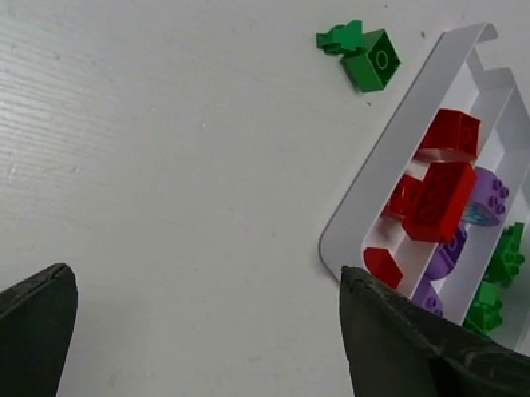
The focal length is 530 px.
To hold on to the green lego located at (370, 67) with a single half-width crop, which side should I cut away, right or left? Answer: left
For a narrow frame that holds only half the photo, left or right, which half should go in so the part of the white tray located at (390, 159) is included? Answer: right
